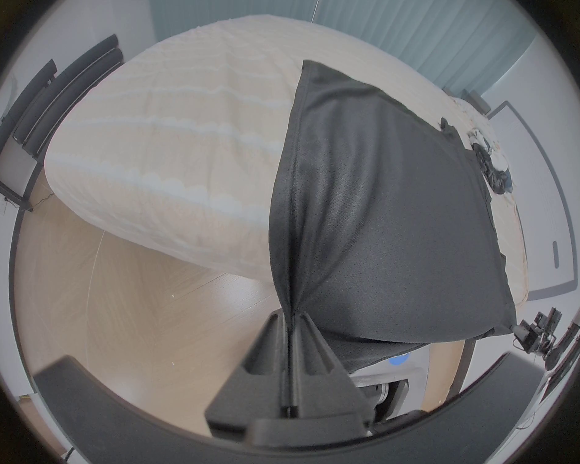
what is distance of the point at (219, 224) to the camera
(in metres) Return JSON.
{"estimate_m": 0.131}
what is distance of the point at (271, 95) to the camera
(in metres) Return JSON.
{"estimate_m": 0.174}
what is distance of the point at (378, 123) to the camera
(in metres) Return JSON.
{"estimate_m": 0.188}
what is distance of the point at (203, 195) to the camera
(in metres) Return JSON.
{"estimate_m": 0.127}
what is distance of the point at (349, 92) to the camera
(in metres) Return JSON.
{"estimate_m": 0.194}
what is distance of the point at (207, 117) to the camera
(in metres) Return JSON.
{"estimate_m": 0.144}
